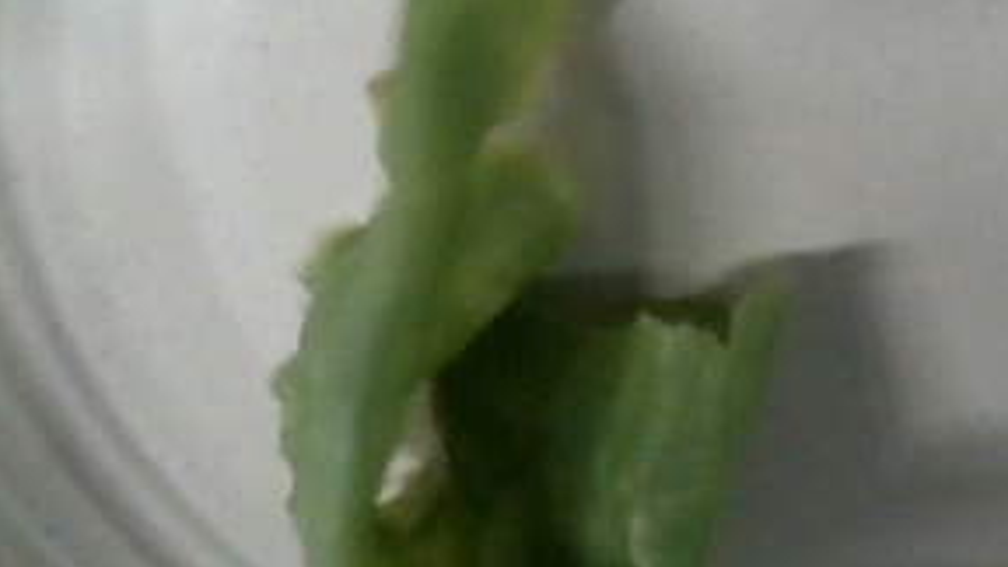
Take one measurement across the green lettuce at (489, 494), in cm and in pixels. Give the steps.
Actual span ≈ 4.2 cm
Edges: (284, 444), (708, 548)
Apparent span = sqrt((708 - 284)^2 + (548 - 444)^2) = 437 px
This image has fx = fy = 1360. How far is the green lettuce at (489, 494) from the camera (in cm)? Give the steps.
Depth = focal length * actual span / apparent span = 1360 * 4.2 / 437 = 13.1 cm
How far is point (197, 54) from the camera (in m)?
0.136
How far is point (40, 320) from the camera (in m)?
0.151
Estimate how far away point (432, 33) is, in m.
0.120
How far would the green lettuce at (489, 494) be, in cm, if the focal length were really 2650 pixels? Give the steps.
Depth = focal length * actual span / apparent span = 2650 * 4.2 / 437 = 25.5 cm
